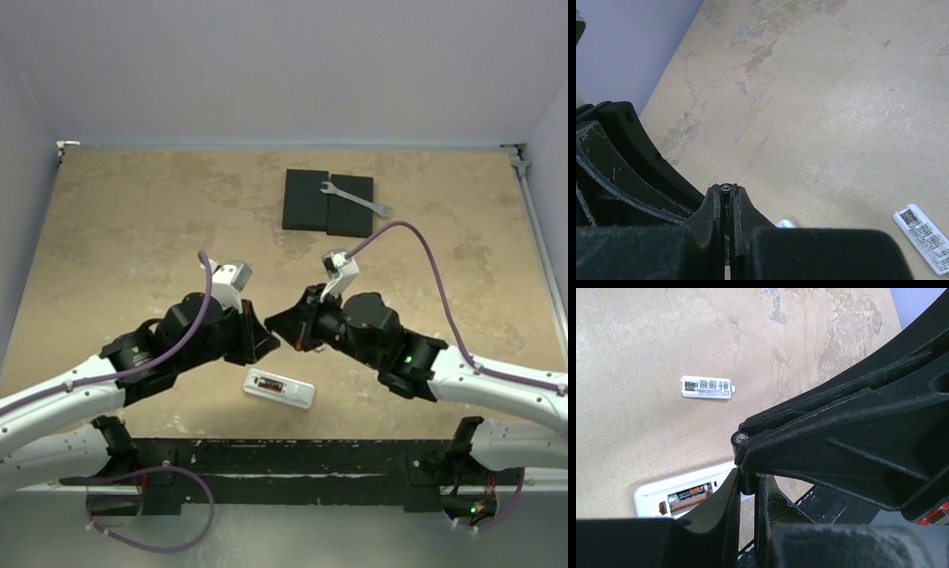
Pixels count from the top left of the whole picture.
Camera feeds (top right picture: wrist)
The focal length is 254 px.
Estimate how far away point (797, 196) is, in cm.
30.9
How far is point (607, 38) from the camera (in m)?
0.558
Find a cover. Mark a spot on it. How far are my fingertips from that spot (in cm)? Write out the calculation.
Where the fingertips would meet: pixel (728, 188), depth: about 14.8 cm
Cover: pixel (929, 238), depth: about 21.5 cm
Forward = object depth - fingertip depth = 21.5 - 14.8 = 6.7 cm
Right of the fingertips: about 17.3 cm
Down from the fingertips: about 5.5 cm
Straight-line distance = sqrt(forward^2 + right^2 + down^2) = sqrt(6.7^2 + 17.3^2 + 5.5^2) = 19.4 cm
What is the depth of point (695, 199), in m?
0.159
